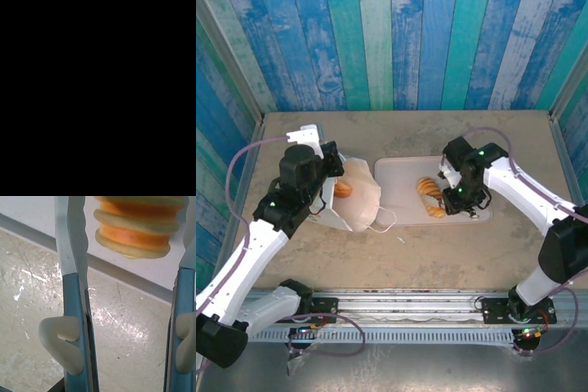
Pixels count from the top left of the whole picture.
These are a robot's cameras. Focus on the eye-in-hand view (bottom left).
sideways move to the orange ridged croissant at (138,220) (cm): right by 0.4
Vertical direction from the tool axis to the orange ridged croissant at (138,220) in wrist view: up
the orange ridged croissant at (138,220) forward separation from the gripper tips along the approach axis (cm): 6.4
